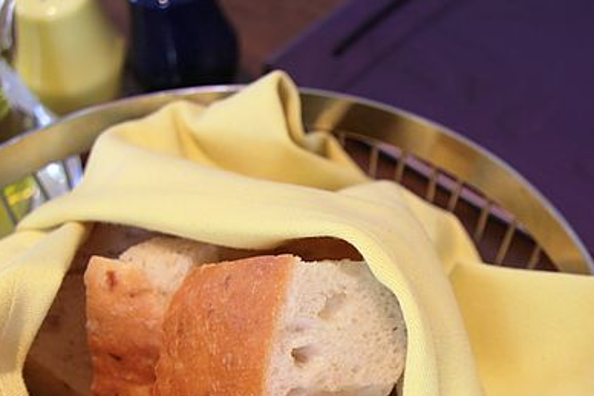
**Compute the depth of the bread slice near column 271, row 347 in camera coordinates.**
43.9 centimetres.

